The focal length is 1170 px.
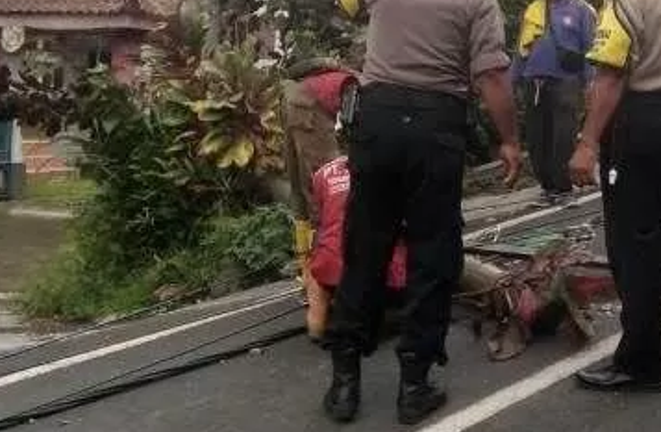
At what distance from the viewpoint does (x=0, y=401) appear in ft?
17.6

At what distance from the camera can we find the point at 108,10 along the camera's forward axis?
2036 cm

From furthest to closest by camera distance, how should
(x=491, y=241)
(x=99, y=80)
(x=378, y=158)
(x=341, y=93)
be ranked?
(x=99, y=80) → (x=491, y=241) → (x=341, y=93) → (x=378, y=158)

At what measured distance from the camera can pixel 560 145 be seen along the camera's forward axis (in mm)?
8632

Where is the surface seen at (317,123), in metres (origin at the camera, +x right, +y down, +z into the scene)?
(-0.06, -0.44, 5.54)

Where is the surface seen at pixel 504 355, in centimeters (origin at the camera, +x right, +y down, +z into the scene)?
(76, 61, 508)

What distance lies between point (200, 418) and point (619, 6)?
2327 millimetres

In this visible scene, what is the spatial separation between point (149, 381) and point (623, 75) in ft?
8.26

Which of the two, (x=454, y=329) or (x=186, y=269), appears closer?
(x=454, y=329)

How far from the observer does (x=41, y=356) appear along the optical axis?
641cm

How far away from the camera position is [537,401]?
14.8ft

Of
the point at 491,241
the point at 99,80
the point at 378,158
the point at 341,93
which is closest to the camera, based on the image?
the point at 378,158

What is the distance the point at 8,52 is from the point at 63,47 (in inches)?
60.9

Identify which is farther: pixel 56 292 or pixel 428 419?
pixel 56 292

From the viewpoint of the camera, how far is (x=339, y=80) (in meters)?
5.53

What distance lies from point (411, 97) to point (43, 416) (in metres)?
2.08

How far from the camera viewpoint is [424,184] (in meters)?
4.32

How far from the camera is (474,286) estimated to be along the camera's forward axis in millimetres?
5469

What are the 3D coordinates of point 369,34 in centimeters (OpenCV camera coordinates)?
(15, -70, 451)

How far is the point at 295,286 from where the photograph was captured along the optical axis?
735 centimetres

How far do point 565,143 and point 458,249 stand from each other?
4.42 metres

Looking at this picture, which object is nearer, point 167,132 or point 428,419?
point 428,419

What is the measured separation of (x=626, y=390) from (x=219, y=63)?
224 inches
